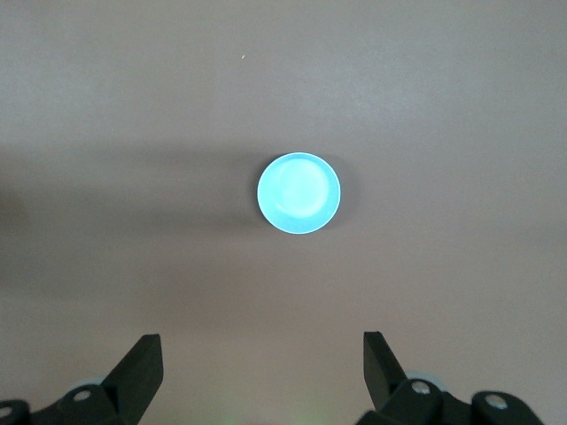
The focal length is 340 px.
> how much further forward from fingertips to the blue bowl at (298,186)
376 millimeters
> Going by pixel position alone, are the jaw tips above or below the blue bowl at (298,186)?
Below
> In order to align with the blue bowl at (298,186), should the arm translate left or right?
Right
